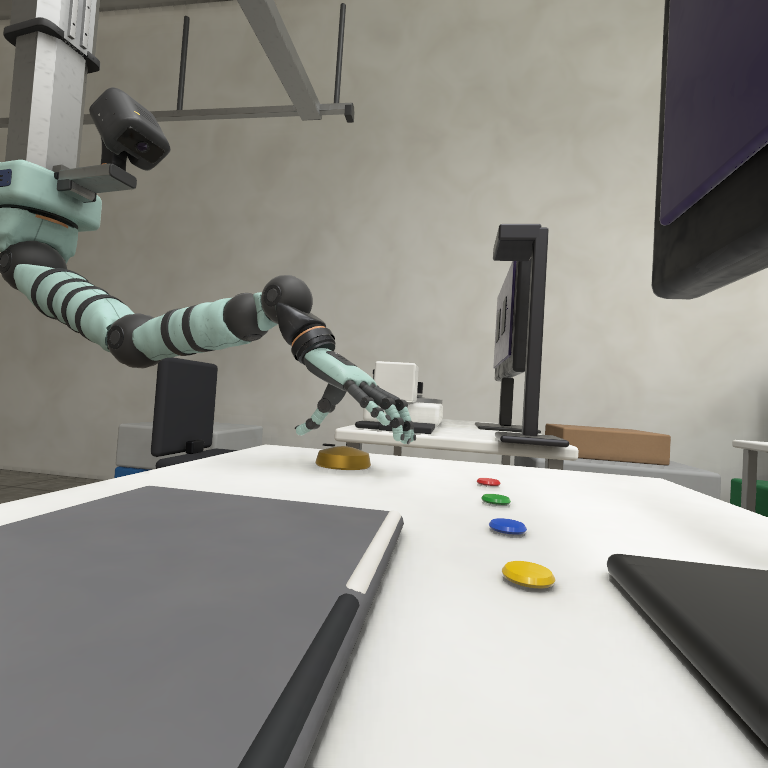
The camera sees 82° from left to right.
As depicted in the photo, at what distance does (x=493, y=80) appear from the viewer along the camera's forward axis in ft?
10.821

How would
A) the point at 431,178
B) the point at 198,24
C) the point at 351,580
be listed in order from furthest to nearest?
the point at 198,24 → the point at 431,178 → the point at 351,580

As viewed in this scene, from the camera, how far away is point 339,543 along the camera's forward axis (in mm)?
253

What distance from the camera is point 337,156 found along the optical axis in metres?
3.467

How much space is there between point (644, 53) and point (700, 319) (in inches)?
76.29

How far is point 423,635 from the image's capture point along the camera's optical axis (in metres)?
0.190

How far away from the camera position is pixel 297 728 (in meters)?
0.113

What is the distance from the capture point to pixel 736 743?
0.454 feet

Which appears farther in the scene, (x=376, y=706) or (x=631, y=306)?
(x=631, y=306)

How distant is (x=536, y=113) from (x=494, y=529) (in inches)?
146.41

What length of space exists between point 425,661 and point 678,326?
11.573 feet

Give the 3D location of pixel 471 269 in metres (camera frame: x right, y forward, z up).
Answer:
(0.648, 3.267, 0.847)

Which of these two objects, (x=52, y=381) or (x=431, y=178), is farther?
(x=52, y=381)

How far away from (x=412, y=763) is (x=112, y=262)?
444.4cm

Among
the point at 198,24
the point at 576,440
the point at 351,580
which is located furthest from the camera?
the point at 198,24

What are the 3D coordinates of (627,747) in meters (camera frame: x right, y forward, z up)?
(0.074, 0.134, -0.110)

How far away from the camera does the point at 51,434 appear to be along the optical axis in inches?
148.39

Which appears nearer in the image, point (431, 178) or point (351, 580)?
point (351, 580)

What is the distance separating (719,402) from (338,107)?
305.5 cm

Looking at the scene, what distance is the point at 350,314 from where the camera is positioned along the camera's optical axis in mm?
3398

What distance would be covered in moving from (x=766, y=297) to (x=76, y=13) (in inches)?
149.41

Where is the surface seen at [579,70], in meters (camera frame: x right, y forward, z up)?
(1.419, 3.203, 2.275)

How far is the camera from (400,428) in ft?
1.839
